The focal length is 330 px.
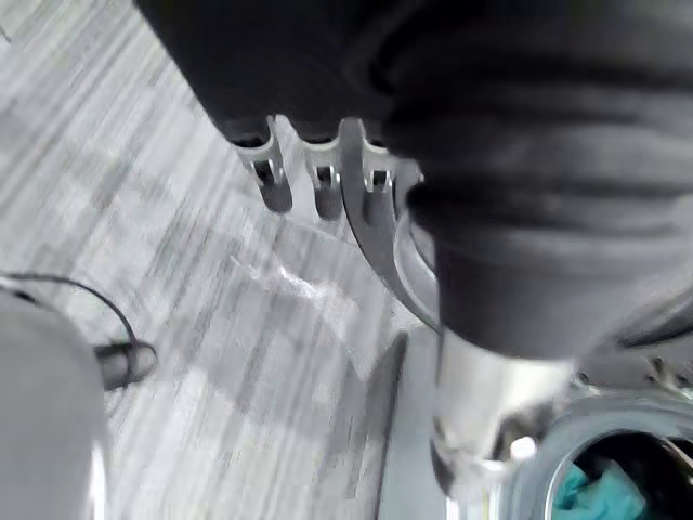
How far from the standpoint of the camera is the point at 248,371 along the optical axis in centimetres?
57.1

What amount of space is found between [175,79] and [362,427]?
78.6 cm

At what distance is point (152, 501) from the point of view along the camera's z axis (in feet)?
1.54

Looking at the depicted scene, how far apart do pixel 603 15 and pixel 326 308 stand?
0.65 metres

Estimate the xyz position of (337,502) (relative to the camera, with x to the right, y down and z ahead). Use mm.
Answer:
(-31, 418, 586)

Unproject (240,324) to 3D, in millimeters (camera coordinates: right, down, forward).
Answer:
(-203, 100, 585)

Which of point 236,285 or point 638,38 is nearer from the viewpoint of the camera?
point 638,38

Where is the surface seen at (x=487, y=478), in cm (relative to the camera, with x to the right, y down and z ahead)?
(3.6, 5.6, 8.7)

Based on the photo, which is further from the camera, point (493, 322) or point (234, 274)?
point (234, 274)

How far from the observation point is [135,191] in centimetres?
57.0

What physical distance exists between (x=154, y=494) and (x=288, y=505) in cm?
20.7

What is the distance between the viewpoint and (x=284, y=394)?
0.59m

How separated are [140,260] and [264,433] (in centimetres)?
35.6

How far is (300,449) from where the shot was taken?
0.58m

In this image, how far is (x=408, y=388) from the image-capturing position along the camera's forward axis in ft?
2.15

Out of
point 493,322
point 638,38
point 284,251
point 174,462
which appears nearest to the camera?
point 638,38

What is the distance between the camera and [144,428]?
1.599 feet

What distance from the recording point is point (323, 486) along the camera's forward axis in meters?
0.58

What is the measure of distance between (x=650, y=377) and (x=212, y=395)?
1.889 feet

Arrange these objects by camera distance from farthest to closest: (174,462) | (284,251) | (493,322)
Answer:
(284,251) → (174,462) → (493,322)

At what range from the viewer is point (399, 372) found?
2.318ft

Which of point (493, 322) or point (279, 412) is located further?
point (279, 412)
